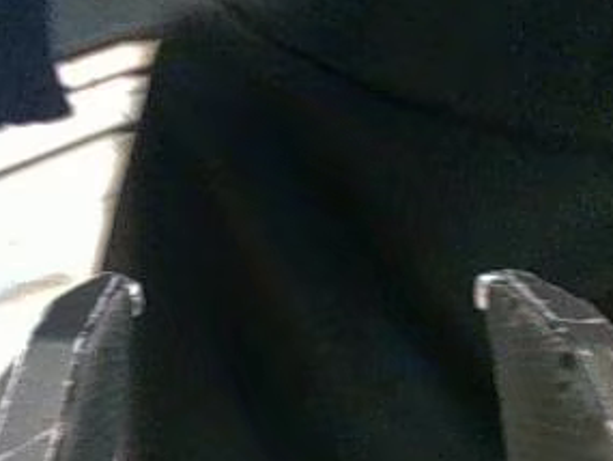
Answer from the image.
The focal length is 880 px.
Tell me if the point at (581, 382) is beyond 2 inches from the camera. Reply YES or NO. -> YES.
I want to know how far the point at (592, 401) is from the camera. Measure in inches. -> 3.3
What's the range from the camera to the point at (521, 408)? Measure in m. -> 0.101
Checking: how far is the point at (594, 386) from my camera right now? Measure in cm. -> 8.4
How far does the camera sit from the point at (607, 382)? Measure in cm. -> 8.4
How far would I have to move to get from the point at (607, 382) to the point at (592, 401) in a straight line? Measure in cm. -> 0.2
